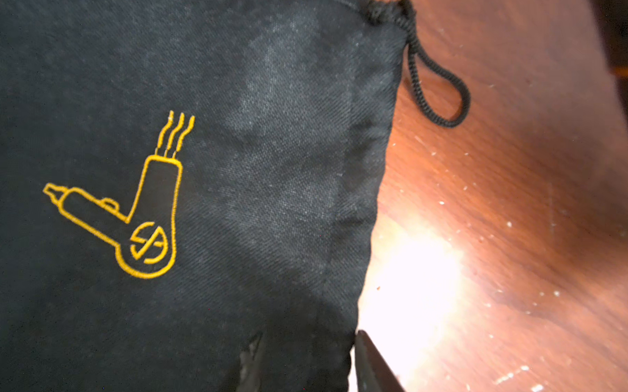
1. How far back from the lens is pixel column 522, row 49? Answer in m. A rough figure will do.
0.12 metres
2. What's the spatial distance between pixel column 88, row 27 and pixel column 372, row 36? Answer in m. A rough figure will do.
0.13 metres
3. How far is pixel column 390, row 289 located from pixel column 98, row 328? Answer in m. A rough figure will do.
0.13 metres
